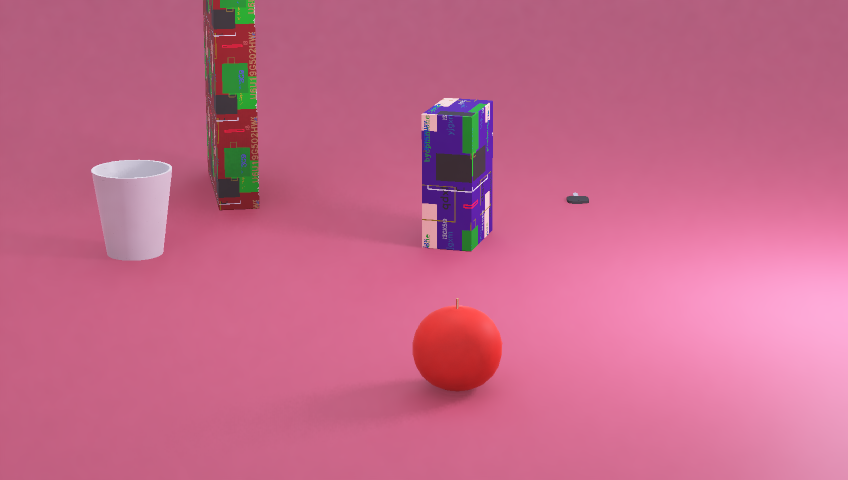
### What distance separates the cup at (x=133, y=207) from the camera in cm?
It's 236 cm away.

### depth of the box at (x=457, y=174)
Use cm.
Roughly 240 cm from the viewpoint.

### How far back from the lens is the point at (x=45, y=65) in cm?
The depth is 353 cm.

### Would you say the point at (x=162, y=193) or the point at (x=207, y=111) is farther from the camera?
the point at (x=207, y=111)

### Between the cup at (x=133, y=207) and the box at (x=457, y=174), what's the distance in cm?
Around 37 cm, point to point.

